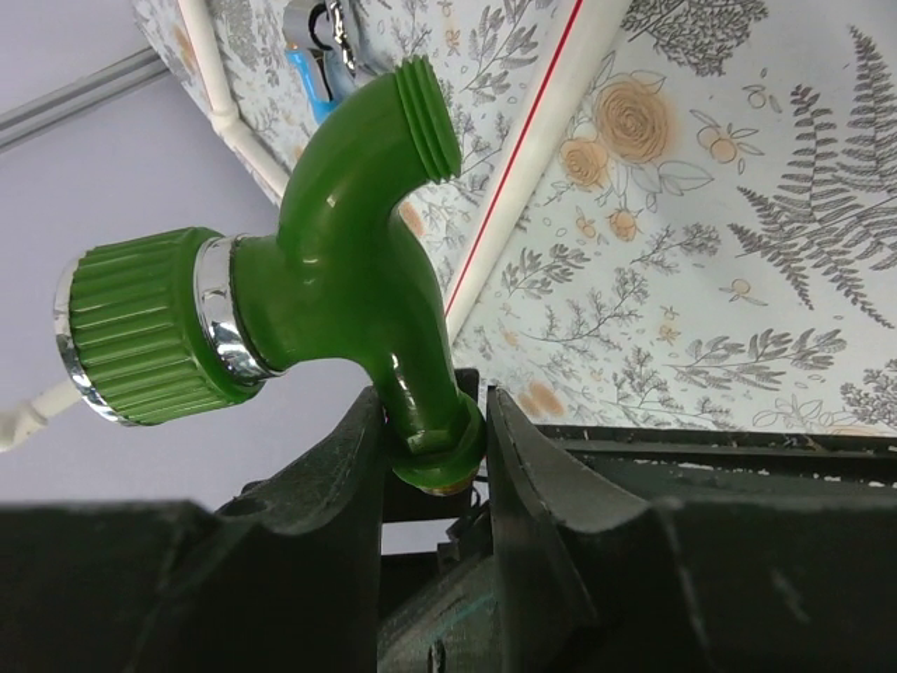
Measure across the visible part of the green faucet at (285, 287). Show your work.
True span ≈ 7.0 cm
Opposite edges: (55, 308), (433, 275)
Span in pixels = √((433 - 55)² + (308 - 275)²) = 379 px
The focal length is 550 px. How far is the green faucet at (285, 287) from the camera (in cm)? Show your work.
Distance from the camera = focal length × true span / span in pixels = 550 × 7.0 / 379 = 10.2 cm
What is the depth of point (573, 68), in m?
0.22
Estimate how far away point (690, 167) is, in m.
0.23
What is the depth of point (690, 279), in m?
0.27
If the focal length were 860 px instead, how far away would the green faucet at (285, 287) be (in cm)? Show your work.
Distance from the camera = focal length × true span / span in pixels = 860 × 7.0 / 379 = 15.9 cm
